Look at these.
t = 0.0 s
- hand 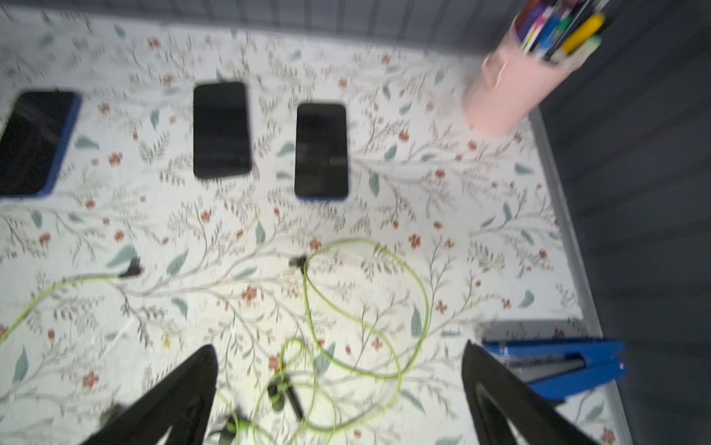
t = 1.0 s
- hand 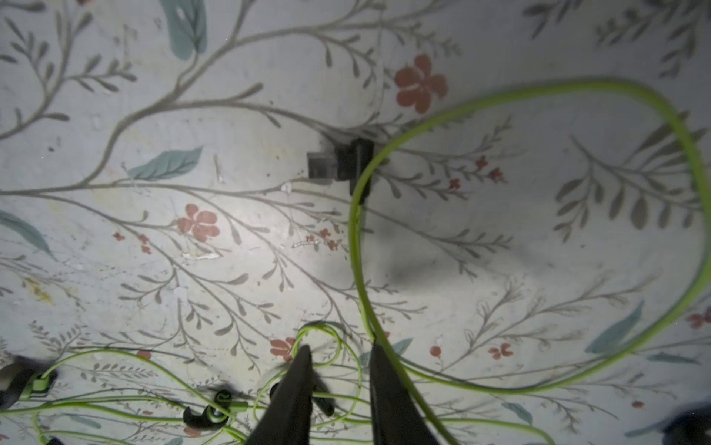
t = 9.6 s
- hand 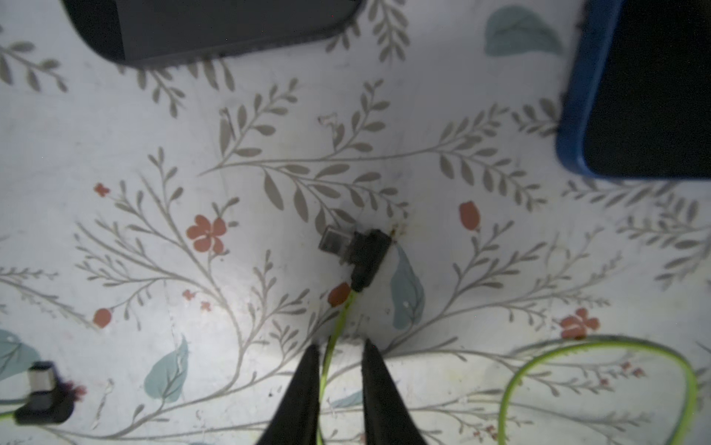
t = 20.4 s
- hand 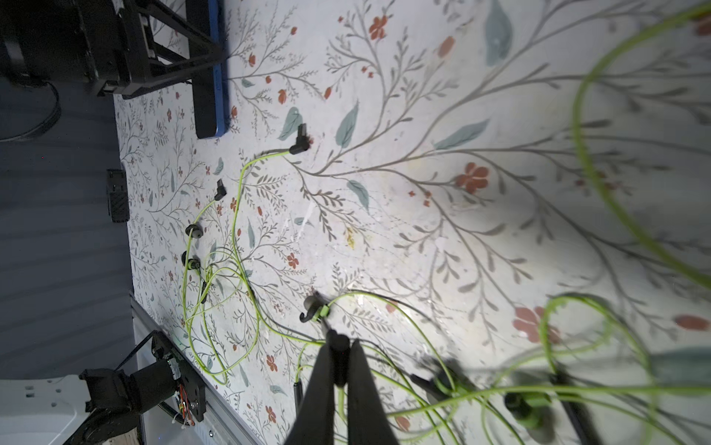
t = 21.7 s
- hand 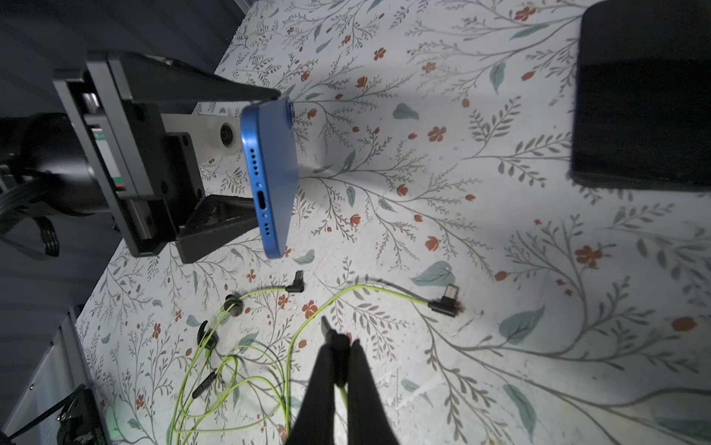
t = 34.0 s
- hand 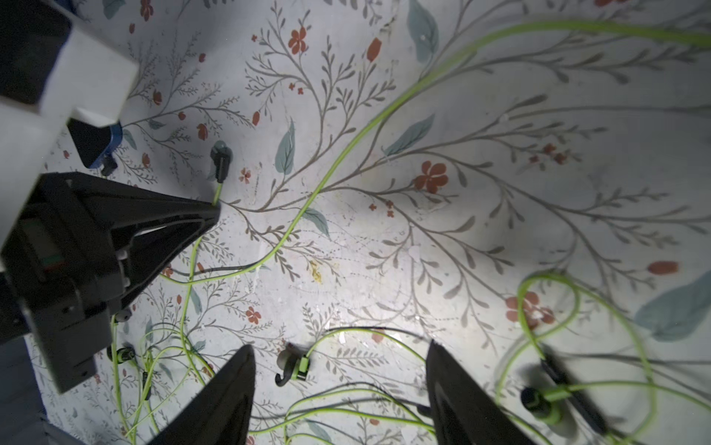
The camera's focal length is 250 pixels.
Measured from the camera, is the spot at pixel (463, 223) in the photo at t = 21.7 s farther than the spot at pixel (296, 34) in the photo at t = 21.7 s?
No.

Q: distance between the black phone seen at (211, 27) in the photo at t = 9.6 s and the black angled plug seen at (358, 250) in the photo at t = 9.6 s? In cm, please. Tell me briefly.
Around 6.8 centimetres, point to point.

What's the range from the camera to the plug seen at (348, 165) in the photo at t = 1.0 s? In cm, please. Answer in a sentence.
I'd say 8.1 centimetres.

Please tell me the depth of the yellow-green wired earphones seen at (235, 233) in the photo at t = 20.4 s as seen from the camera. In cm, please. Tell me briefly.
Somewhere near 28.7 centimetres.

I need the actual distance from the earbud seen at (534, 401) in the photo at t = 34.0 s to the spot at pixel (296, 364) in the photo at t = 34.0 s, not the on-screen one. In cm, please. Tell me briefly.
Somewhere around 13.6 centimetres.

